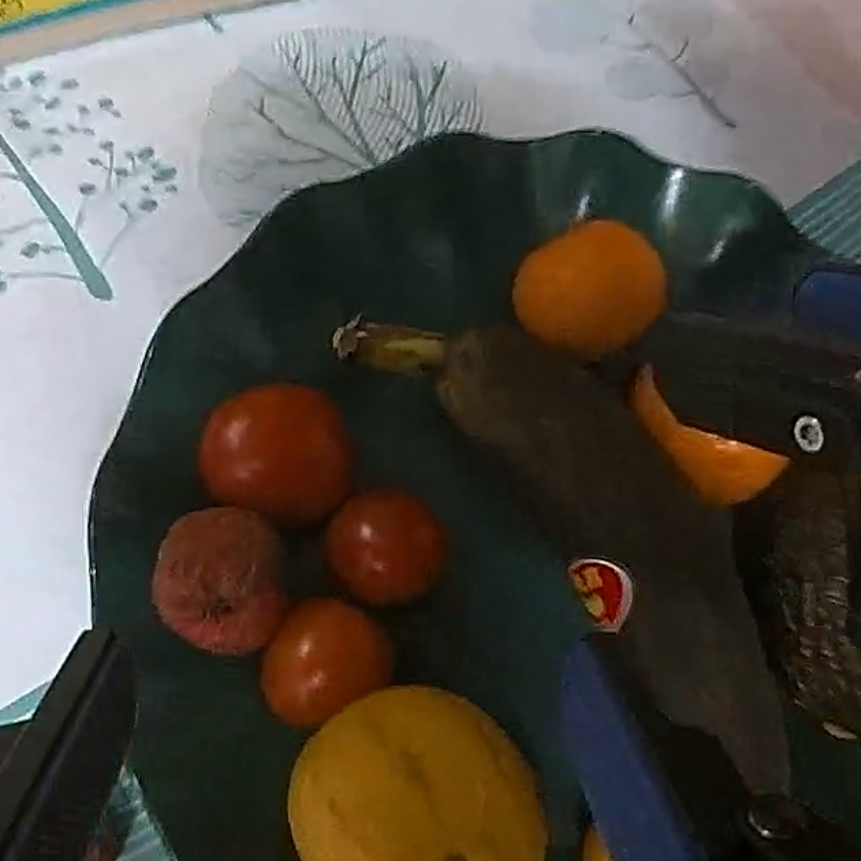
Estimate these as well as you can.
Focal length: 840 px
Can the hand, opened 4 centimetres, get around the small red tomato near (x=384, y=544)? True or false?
true

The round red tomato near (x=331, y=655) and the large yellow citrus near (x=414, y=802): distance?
4 centimetres

